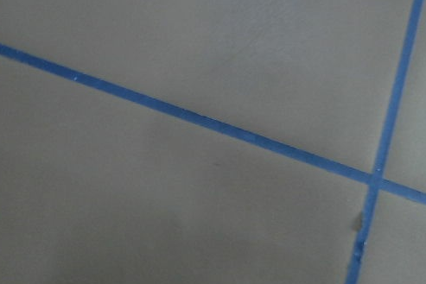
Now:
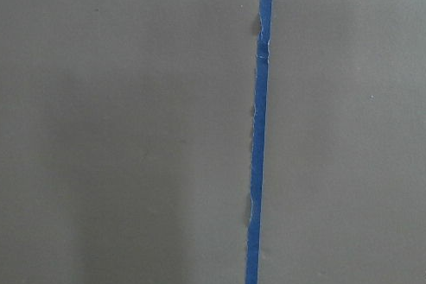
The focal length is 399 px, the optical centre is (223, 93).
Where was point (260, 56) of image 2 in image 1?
[355, 253]
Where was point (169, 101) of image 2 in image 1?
[260, 273]
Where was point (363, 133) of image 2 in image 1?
out of view
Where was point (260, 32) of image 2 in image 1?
[360, 230]
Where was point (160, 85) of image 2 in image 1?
[255, 253]
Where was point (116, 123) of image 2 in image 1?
[202, 281]
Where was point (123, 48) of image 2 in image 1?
[231, 207]
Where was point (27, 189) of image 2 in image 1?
out of view
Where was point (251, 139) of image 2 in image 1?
out of view
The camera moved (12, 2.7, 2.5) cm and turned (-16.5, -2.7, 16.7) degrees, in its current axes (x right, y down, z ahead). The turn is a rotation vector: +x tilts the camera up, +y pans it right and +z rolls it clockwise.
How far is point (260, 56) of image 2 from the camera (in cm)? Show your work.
Same point in image 1: (355, 253)
Lens distortion: small
Without the rotation = (355, 253) rotated by (16.5, 2.7, -16.7) degrees = (391, 89)
Disparity in x = 391 - 260 = 131 px
Pixels from centre = 391 - 223 = 168 px
Depth = (focal length × move right - pixels from centre × move ahead) / disparity = (399 × 12 - 168 × 2.5) / 131 = (4788 - 420) / 131 = 4368 / 131 = 33.3 cm
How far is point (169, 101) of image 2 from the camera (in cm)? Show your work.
Same point in image 1: (260, 273)
Lens distortion: small
Without the rotation = (260, 273) rotated by (16.5, 2.7, -16.7) degrees = (306, 131)
Disparity in x = 306 - 169 = 137 px
Pixels from centre = 306 - 223 = 83 px
Depth = (focal length × move right - pixels from centre × move ahead) / disparity = (399 × 12 - 83 × 2.5) / 137 = (4788 - 207.5) / 137 = 4580.5 / 137 = 33.4 cm
